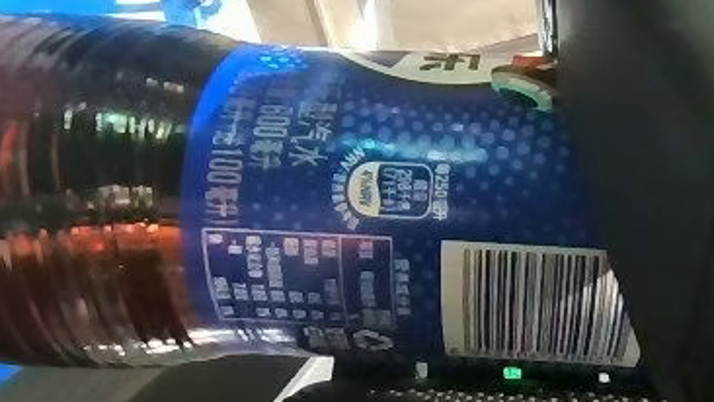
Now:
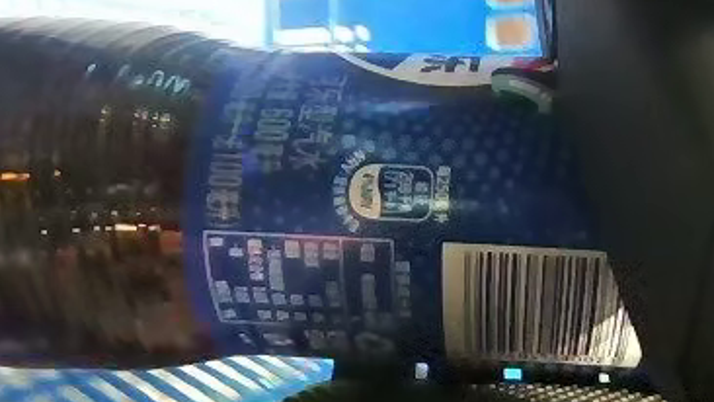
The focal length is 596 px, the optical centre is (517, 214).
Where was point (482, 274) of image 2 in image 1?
moved
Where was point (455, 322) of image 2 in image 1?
moved
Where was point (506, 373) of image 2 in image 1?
moved
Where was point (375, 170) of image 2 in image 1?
moved
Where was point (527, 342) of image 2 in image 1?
moved
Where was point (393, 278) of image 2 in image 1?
moved
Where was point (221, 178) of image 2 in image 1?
moved
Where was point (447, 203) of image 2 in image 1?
moved
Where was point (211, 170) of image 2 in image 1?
moved
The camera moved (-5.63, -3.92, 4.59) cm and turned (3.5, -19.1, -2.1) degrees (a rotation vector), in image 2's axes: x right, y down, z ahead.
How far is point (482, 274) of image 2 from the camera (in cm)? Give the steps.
Match in image 1: it moved, so can't triangulate
Depth ≈ 7.3 cm
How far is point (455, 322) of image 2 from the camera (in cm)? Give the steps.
Match in image 1: it moved, so can't triangulate
Depth ≈ 7.6 cm
